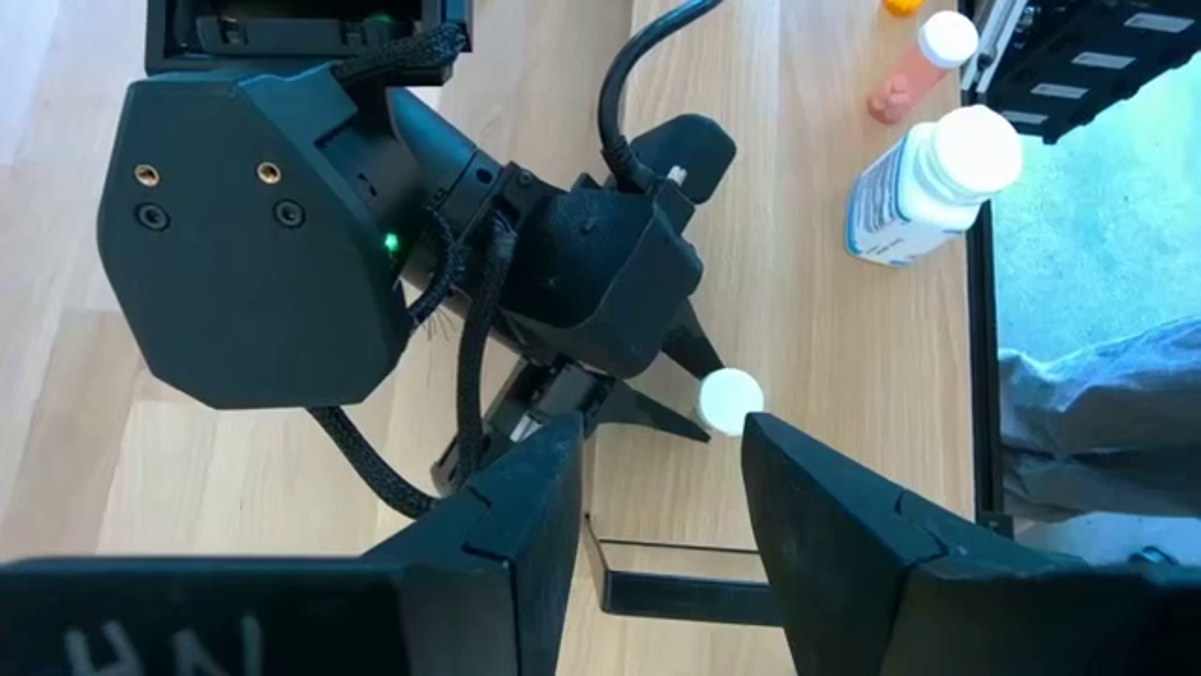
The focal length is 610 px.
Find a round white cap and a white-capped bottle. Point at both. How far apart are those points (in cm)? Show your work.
Round white cap: at (732, 393), depth ≈ 25.9 cm
White-capped bottle: at (920, 194), depth ≈ 27.7 cm
Difference across the image ≈ 12.7 cm
Depth difference = 27.7 - 25.9 = 1.8 cm
Total distance = √(difference across the image² + depth difference²) = √(12.7² + 1.8²) = 12.8 cm
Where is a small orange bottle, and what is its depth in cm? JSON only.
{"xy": [948, 38], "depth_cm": 29.3}
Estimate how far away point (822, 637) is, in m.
0.074
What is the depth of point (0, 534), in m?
0.312
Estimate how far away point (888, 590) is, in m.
0.060
